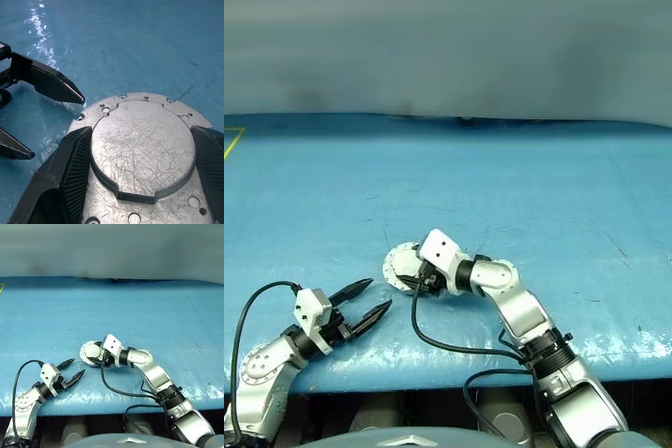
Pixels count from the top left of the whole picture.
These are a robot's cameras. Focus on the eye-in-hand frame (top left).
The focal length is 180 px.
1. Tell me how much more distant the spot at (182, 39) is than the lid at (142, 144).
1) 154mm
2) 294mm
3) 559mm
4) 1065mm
1) 154mm
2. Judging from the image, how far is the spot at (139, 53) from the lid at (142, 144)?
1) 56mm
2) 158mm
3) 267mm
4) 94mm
2) 158mm
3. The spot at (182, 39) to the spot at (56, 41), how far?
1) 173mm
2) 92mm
1) 173mm
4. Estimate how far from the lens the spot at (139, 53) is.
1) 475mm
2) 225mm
2) 225mm
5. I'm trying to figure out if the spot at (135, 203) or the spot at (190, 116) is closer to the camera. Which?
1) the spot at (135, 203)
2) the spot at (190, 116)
1) the spot at (135, 203)
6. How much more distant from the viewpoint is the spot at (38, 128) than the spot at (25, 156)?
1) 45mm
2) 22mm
1) 45mm
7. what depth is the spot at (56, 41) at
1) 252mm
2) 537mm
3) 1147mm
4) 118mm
1) 252mm
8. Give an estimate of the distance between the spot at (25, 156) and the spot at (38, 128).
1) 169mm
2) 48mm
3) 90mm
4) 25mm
2) 48mm
